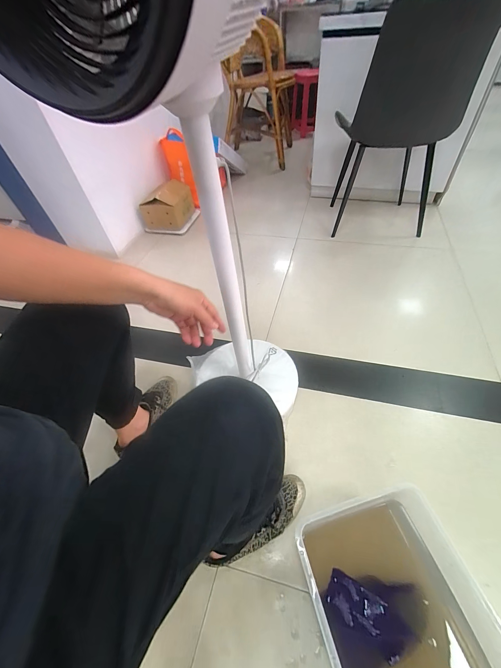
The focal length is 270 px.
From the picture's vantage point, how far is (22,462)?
0.979ft

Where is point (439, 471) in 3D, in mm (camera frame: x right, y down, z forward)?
(512, 368, 690)

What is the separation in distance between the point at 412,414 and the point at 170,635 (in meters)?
0.80

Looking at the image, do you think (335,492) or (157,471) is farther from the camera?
(335,492)

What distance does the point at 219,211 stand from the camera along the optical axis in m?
0.49

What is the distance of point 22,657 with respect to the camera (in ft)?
0.76

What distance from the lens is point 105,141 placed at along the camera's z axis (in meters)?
1.47

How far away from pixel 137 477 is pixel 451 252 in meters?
1.56

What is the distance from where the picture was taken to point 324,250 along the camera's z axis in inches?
56.10

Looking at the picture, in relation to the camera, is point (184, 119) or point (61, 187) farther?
point (61, 187)

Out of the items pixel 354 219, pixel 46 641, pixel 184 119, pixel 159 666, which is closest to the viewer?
pixel 46 641

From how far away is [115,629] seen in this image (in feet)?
0.84

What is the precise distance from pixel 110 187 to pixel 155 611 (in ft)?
6.01

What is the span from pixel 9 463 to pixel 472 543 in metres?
0.89

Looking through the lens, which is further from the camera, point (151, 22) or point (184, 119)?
point (184, 119)

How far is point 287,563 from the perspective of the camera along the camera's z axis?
599 millimetres

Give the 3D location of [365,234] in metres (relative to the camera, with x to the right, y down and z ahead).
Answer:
(0.642, -0.548, 1.468)

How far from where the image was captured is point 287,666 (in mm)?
513

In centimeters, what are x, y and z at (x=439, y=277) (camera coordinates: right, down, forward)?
(88.4, -26.2, 121.0)

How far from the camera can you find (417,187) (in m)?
1.50

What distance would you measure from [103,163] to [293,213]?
1.08 meters

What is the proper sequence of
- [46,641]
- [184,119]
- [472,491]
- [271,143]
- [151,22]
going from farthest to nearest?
[271,143] → [472,491] → [184,119] → [46,641] → [151,22]

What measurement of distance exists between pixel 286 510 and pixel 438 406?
558 mm
